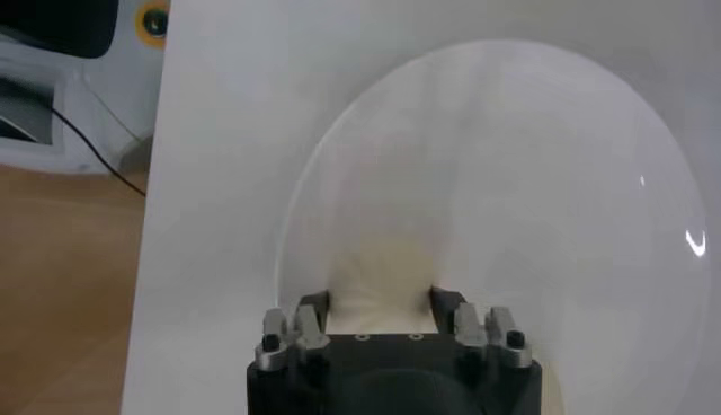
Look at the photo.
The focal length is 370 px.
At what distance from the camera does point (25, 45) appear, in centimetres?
It's 63.6 centimetres away.
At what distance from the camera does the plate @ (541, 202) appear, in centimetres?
It's 26.7 centimetres away.
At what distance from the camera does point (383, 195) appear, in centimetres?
It's 24.5 centimetres away.
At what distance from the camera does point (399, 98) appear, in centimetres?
It's 23.1 centimetres away.
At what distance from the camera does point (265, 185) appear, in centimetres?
It's 24.2 centimetres away.
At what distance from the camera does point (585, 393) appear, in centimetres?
It's 27.8 centimetres away.
